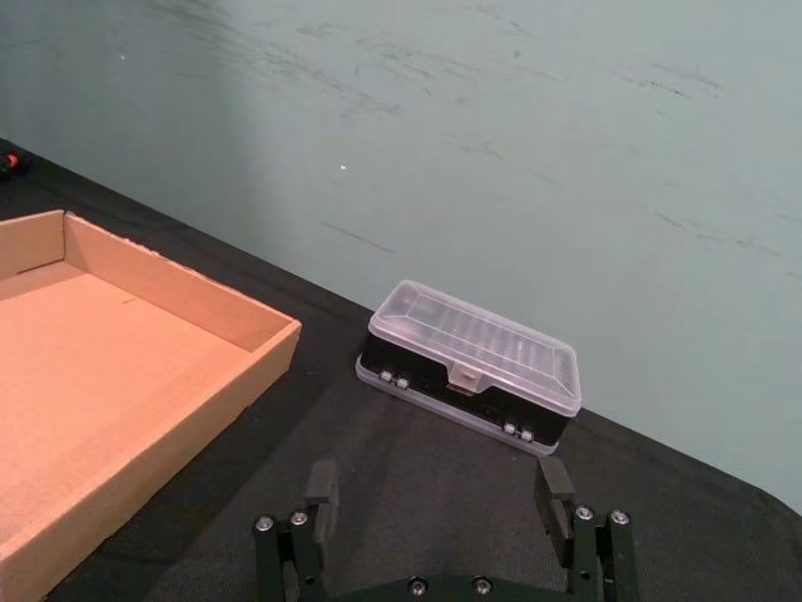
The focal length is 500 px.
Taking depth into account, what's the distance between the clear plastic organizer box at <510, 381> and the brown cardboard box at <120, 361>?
24.7 cm
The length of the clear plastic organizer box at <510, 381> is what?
15.0 cm
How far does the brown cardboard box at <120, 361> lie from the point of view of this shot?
29.8 cm
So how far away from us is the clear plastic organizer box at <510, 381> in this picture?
33.2 cm
